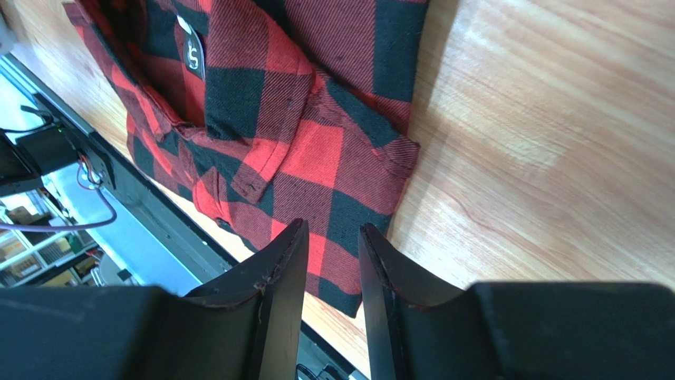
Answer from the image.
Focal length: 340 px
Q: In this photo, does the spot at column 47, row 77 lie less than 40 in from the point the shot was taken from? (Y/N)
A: Y.
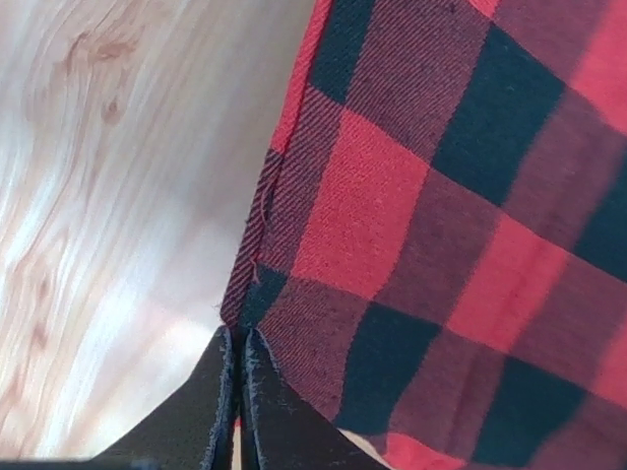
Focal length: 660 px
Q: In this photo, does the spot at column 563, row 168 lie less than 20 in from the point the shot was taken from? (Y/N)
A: Y.
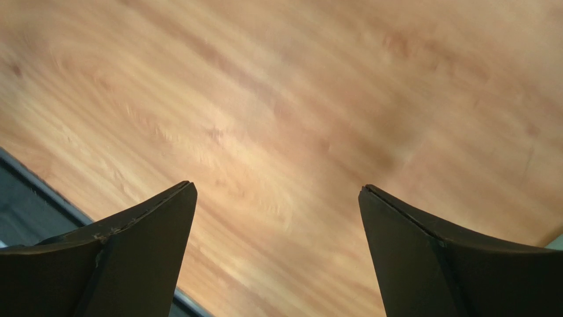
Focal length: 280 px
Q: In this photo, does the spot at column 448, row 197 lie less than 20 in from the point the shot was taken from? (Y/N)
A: Y.
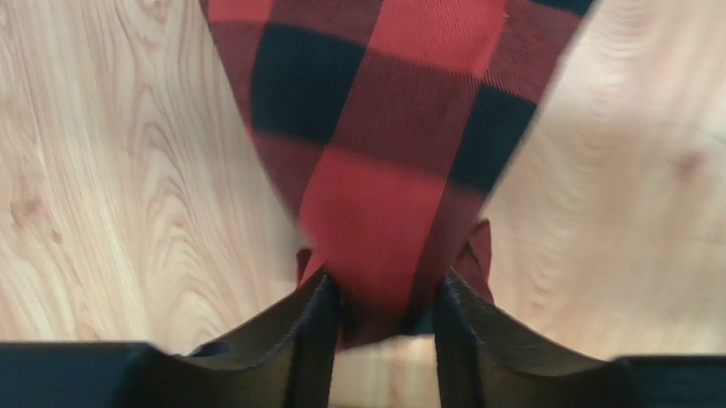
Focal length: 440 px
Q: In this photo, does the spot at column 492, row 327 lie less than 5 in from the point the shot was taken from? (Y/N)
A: Y.
